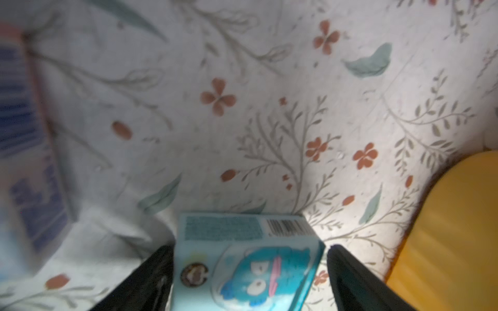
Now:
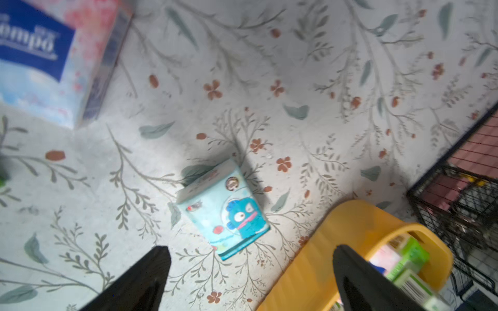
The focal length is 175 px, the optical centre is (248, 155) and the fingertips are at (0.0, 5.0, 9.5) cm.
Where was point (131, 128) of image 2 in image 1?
[127, 209]
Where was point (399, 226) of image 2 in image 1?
out of view
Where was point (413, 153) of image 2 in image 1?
out of view
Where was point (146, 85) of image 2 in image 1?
[115, 141]
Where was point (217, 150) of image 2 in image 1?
[259, 183]
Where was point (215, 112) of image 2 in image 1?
[236, 130]
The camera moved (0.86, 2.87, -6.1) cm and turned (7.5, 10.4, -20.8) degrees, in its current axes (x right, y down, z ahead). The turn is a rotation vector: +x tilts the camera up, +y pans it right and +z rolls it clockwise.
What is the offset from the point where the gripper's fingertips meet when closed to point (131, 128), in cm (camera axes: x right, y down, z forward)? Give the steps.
Match in image 1: (127, 209)
Lens distortion: small
Corrected for the turn = (127, 209) rotated by (-7.5, -10.4, 20.8) degrees = (48, 182)
Shift in x = 48 − 131 = -83 px
Pixels from centre = 48 − 248 = -200 px
Depth = (focal length × move right − pixels from centre × move ahead) / shift = (175 × 0.86 − (-200) × (-6.1)) / (-83) = (150.5 − 1220) / (-83) = -1069.5 / (-83) = 12.9 cm
Right of the camera = (x − centre x) × depth / focal length = (131 − 248) × 12.9 / 175 = -8.6 cm
Down from the camera = (y − centre y) × depth / focal length = (128 − 155) × 12.9 / 175 = -2.0 cm
From the fingertips = (right, down, depth) − fingertips = (-8.6, -2.0, 12.9) − (0.0, 5.0, 9.5) = (-8.6, -7.0, 3.4) cm
Between the fingers? no
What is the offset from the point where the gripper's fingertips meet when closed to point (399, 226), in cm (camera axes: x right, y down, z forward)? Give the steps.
Match in image 1: out of view, so can't triangulate
Depth by eye ≈ 15.1 cm
Right of the camera ≈ 13.1 cm
Down from the camera ≈ 5.7 cm
From the fingertips = (right, down, depth) − fingertips = (13.1, 5.7, 15.1) − (0.0, 5.0, 9.5) = (13.1, 0.7, 5.6) cm
Between the fingers? no
